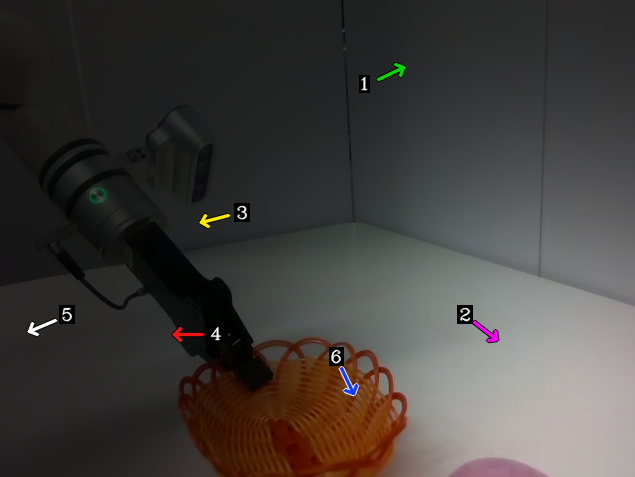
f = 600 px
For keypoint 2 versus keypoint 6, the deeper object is keypoint 2.
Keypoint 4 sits 57.5 cm from the camera.
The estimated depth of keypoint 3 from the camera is 91.0 cm.
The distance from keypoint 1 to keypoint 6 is 57.1 cm.
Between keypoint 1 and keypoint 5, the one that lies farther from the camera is keypoint 1.
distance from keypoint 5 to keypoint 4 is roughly 15.7 cm
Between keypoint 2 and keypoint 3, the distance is 52.7 cm.
